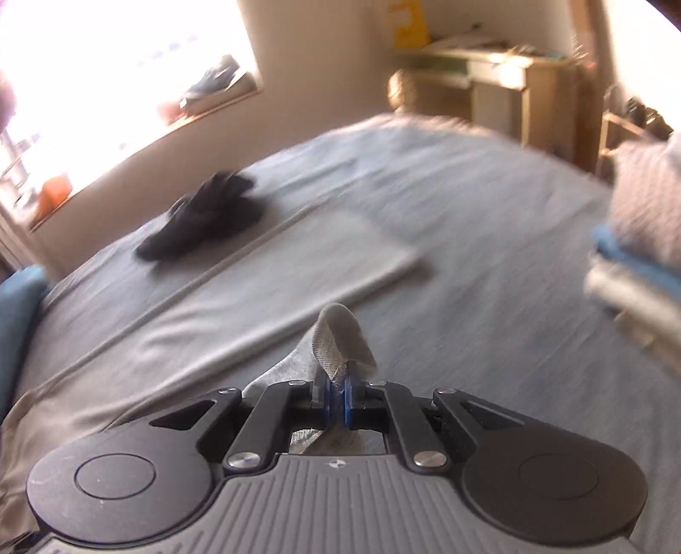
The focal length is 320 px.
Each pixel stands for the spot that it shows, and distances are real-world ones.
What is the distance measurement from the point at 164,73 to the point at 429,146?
5.796ft

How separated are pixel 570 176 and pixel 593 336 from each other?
410mm

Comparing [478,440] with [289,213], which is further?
[289,213]

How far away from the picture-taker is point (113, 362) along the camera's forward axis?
40.8 cm

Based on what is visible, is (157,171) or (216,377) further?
(157,171)

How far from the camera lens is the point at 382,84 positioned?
1.338 meters

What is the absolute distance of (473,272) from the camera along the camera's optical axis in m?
0.370

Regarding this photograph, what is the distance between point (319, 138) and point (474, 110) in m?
0.768

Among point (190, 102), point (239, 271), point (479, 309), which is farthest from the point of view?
point (190, 102)

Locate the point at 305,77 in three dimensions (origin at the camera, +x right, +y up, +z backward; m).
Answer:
(-0.156, 0.992, -1.212)

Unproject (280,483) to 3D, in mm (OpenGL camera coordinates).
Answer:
(-11, -35, -50)

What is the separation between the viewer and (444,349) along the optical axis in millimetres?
311

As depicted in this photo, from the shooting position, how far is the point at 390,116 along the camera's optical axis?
828mm

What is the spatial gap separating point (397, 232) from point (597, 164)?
1.170 m

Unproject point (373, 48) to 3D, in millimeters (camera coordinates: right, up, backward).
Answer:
(163, 1197, -1213)

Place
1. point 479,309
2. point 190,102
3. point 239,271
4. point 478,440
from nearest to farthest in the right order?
point 478,440, point 479,309, point 239,271, point 190,102

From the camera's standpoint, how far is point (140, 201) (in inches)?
48.21

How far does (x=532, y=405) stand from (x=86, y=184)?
1704 mm

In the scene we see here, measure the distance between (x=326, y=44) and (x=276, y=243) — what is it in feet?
4.083

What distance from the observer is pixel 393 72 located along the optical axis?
1315mm

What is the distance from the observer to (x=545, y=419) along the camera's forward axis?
23.1 cm

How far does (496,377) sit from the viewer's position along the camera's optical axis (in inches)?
10.80

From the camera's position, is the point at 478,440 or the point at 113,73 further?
the point at 113,73
